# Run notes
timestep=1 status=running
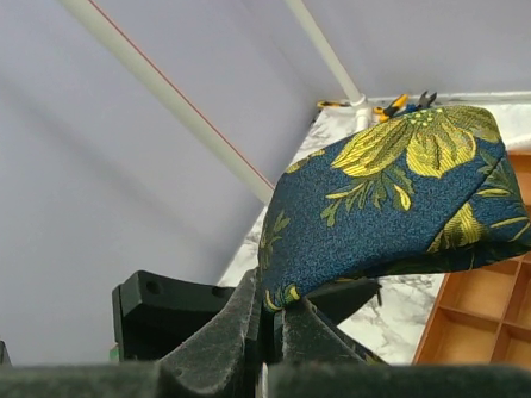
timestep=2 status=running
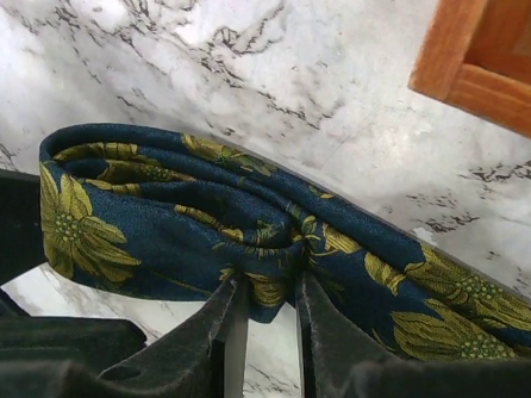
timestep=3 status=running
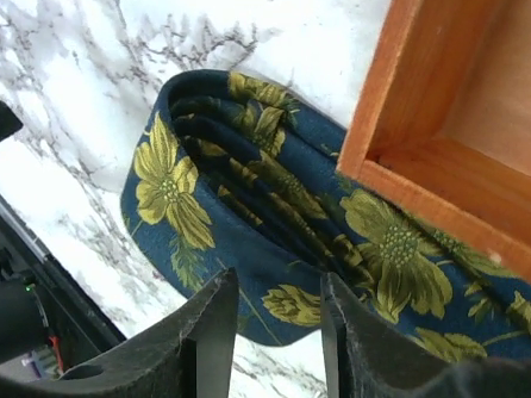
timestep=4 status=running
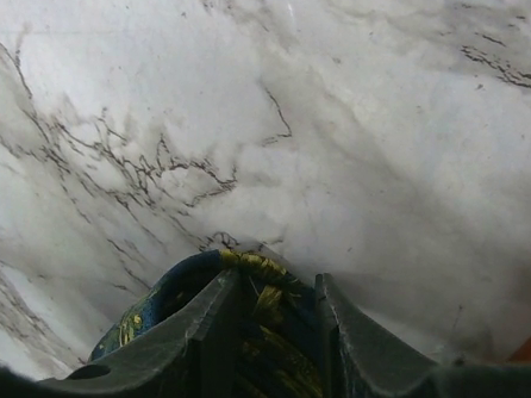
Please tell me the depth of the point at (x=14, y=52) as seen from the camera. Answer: About 18 cm.
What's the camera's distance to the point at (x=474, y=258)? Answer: About 12 cm.
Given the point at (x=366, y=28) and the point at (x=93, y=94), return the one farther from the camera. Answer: The point at (x=93, y=94).
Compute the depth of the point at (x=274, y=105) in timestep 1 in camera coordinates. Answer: About 105 cm.
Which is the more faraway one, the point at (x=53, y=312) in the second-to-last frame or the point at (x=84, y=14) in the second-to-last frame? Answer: The point at (x=53, y=312) in the second-to-last frame.
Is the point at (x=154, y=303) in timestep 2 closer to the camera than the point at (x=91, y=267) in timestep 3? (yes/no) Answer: Yes.
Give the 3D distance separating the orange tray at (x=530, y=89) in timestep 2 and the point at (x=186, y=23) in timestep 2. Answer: About 12 cm.
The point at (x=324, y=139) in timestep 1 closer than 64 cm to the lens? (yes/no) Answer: No.
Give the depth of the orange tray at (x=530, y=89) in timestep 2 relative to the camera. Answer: About 6 cm.
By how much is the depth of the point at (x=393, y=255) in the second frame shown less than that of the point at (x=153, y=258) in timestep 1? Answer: 78 cm.
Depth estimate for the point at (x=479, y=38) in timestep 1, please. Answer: About 74 cm.
